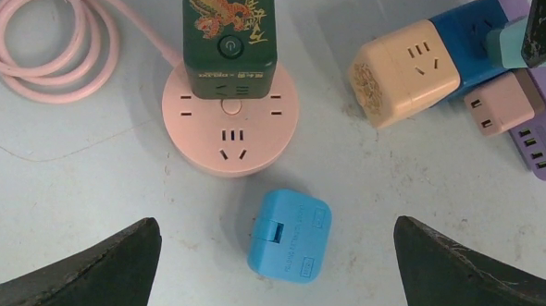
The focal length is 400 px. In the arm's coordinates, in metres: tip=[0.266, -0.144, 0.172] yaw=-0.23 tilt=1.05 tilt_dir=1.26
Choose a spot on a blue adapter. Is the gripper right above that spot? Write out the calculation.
Blue adapter: pixel (289, 236)
Where the gripper would land: (253, 236)
Gap right in the picture: about 0.027 m
Gap up in the picture: about 0.000 m
Picture right, in the arm's axes = (cos(yaw), sin(yaw)) = (cos(-0.23), sin(-0.23)) = (0.974, -0.228)
Picture up, in the arm's axes = (-sin(yaw), cos(yaw)) = (0.228, 0.974)
Move = gap right * picture right + gap up * picture up = 0.027 * (0.974, -0.228) + 0.000 * (0.228, 0.974) = (0.026, -0.006) m
Goal = tip + move = (0.266, -0.144) + (0.026, -0.006) = (0.292, -0.150) m
Length of the move = sqrt(0.026^2 + (-0.006)^2) = 0.027 m
Lined up (within 0.02 m)? 0.027 >= 0.02, so no
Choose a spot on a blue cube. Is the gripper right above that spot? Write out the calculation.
Blue cube: pixel (472, 35)
Where the gripper would land: (253, 236)
Gap right in the picture: about 0.162 m
Gap up in the picture: about 0.148 m
Picture right, in the arm's axes = (cos(yaw), sin(yaw)) = (cos(-0.23), sin(-0.23)) = (0.974, -0.228)
Picture up, in the arm's axes = (-sin(yaw), cos(yaw)) = (0.228, 0.974)
Move = gap right * picture right + gap up * picture up = 0.162 * (0.974, -0.228) + 0.148 * (0.228, 0.974) = (0.192, 0.107) m
Goal = tip + move = (0.266, -0.144) + (0.192, 0.107) = (0.458, -0.037) m
Length of the move = sqrt(0.192^2 + 0.107^2) = 0.220 m
Lined up (within 0.02 m)? 0.220 >= 0.02, so no
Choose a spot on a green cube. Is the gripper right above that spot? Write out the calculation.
Green cube: pixel (228, 40)
Where the gripper would land: (253, 236)
Gap right in the picture: about -0.020 m
Gap up in the picture: about 0.115 m
Picture right, in the arm's axes = (cos(yaw), sin(yaw)) = (cos(-0.23), sin(-0.23)) = (0.974, -0.228)
Picture up, in the arm's axes = (-sin(yaw), cos(yaw)) = (0.228, 0.974)
Move = gap right * picture right + gap up * picture up = -0.020 * (0.974, -0.228) + 0.115 * (0.228, 0.974) = (0.007, 0.117) m
Goal = tip + move = (0.266, -0.144) + (0.007, 0.117) = (0.273, -0.027) m
Length of the move = sqrt(0.007^2 + 0.117^2) = 0.117 m
Lined up (within 0.02 m)? 0.117 >= 0.02, so no
